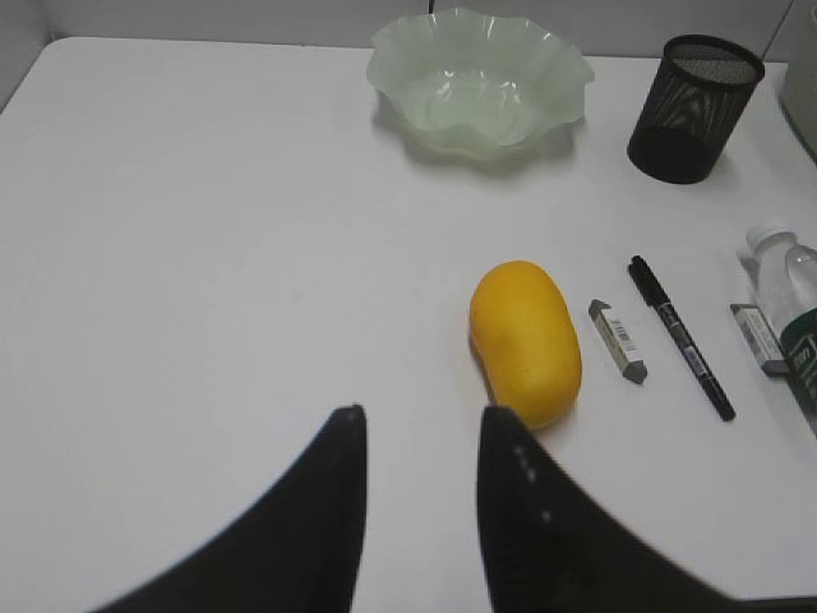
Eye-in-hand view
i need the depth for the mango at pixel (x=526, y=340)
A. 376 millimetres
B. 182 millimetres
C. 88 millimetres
A
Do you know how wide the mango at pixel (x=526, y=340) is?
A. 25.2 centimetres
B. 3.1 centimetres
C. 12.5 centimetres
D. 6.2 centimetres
D
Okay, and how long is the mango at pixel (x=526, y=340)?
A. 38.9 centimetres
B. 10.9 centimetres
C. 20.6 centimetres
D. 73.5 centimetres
B
